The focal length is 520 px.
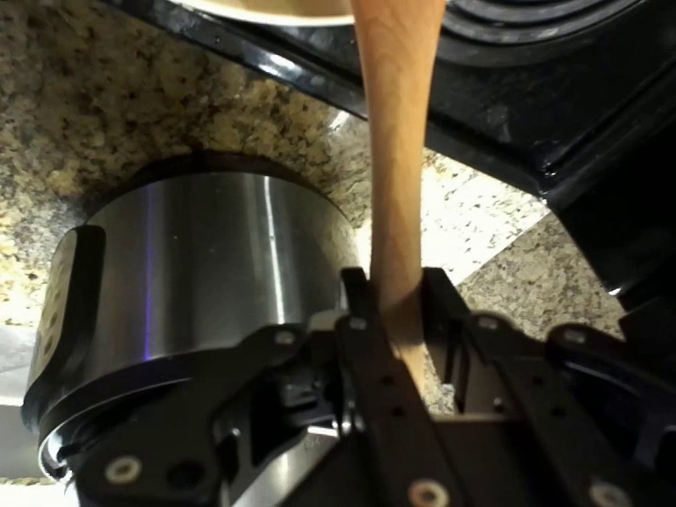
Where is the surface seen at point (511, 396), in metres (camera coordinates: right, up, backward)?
(0.031, -0.026, -0.096)

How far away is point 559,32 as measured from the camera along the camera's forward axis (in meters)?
0.29

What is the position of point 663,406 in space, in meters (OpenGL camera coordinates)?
(0.063, -0.030, -0.105)

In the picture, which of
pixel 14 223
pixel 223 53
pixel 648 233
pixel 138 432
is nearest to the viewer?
pixel 138 432

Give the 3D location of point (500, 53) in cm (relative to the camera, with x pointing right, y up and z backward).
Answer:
(9.1, 11.4, -30.0)

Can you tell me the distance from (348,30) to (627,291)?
0.25 metres

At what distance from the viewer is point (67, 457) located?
0.28 metres

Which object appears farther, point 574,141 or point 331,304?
point 574,141

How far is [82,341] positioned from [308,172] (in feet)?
0.71

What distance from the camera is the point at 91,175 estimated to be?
37.9 centimetres

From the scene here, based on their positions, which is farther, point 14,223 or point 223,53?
point 14,223

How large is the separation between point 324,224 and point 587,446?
0.975ft

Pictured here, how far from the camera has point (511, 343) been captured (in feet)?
0.40

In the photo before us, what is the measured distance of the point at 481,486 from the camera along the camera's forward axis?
0.270ft

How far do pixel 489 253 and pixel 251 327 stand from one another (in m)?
0.35

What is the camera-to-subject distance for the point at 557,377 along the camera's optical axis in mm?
101

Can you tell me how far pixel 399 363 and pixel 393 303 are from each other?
0.179ft

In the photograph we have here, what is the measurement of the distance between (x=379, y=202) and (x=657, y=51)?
27.1 centimetres

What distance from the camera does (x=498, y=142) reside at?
362 millimetres

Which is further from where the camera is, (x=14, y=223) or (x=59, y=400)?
(x=14, y=223)

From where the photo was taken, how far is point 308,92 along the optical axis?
290 mm

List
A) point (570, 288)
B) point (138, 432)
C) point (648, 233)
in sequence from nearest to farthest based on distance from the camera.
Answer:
point (138, 432), point (648, 233), point (570, 288)

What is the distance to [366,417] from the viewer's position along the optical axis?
0.287 feet
